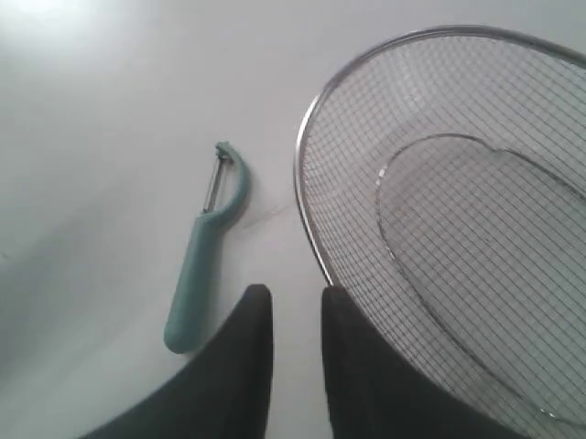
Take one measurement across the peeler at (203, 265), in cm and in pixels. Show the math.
Real span ≈ 15.6 cm
Edge pixels: (179, 353), (236, 153)
Span in the image = √((236 - 179)² + (353 - 153)²) = 208 px
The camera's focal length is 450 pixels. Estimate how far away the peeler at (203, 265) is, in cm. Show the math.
Depth = focal length · real span / span in the image = 450 · 15.6 / 208 = 33.8 cm
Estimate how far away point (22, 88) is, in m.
0.452
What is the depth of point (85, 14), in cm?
47.3
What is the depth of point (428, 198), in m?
0.324
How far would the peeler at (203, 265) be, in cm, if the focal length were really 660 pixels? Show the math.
Depth = focal length · real span / span in the image = 660 · 15.6 / 208 = 49.5 cm
